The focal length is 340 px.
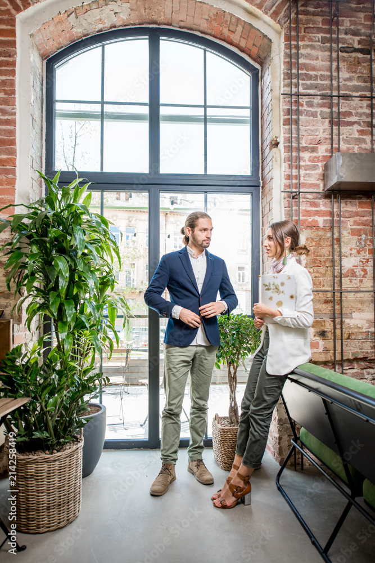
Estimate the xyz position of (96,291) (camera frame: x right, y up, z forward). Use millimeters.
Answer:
(-586, -64, 2229)

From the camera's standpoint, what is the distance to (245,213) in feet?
9.69

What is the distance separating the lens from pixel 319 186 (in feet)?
8.55

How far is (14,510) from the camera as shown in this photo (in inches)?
71.1

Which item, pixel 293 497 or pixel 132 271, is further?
pixel 132 271

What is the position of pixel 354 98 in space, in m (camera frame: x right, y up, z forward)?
(1.28, 1.40, 2.64)

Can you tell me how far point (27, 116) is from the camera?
2559mm

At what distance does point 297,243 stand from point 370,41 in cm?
188

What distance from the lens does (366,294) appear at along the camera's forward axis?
259 centimetres

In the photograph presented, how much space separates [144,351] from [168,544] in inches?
53.9

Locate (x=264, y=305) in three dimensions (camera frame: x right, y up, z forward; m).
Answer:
(0.42, -0.13, 1.89)

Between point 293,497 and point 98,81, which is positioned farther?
point 98,81

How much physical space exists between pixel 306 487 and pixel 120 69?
3.45 meters

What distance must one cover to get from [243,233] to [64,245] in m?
1.54

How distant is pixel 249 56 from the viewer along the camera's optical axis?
9.66 ft

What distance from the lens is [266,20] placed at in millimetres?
2650

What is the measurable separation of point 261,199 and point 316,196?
495 mm

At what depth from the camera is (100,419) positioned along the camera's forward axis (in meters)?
2.38

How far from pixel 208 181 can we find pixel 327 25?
1.45 metres

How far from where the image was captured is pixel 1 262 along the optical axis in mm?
2447
